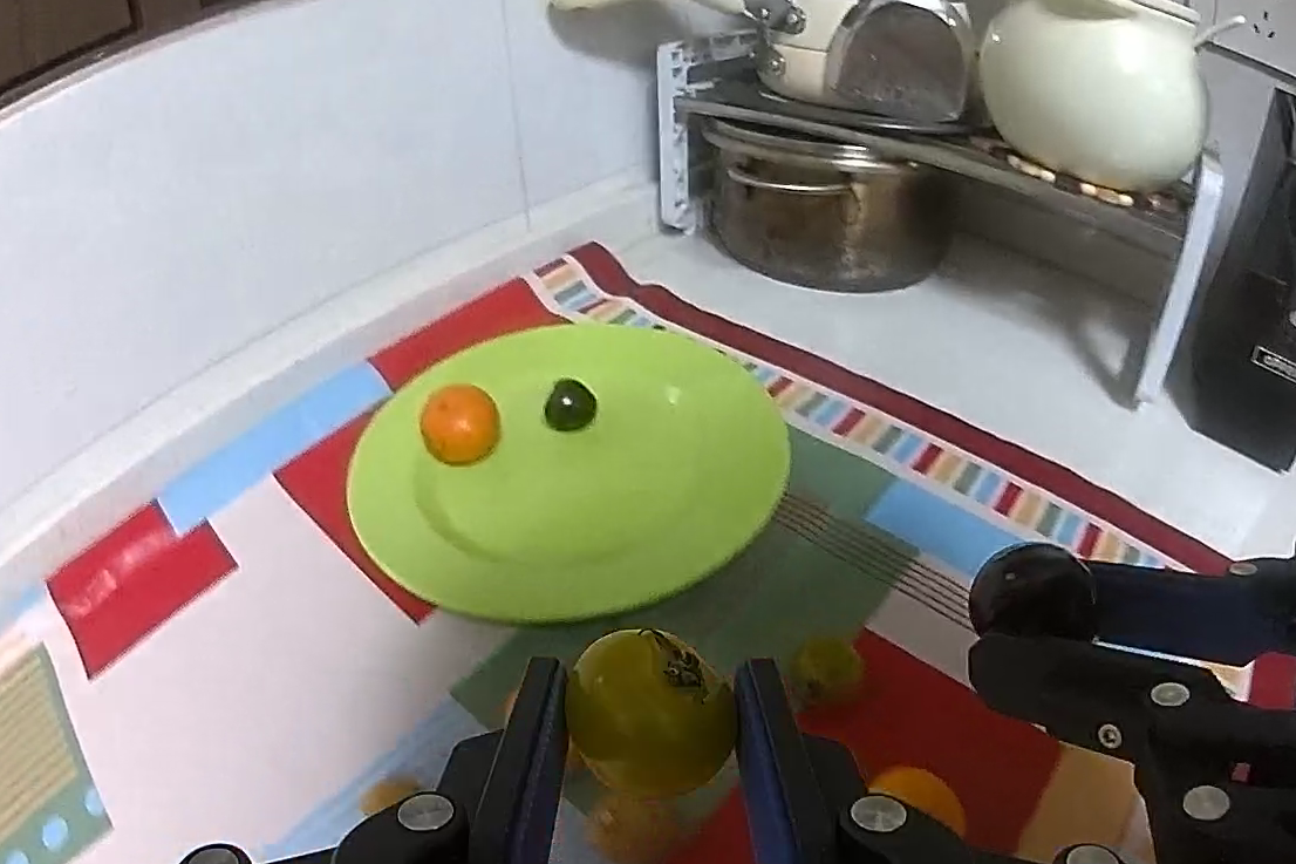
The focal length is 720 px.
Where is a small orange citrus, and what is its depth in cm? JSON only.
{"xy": [461, 422], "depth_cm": 35.0}
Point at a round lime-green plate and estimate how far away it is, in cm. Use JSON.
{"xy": [660, 545], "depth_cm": 31.2}
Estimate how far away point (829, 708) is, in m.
0.260
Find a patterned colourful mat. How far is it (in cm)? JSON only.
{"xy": [191, 733], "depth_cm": 25.5}
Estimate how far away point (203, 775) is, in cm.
24.1
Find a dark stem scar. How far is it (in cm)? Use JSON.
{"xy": [681, 666], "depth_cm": 11.0}
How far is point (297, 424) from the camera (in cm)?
38.8
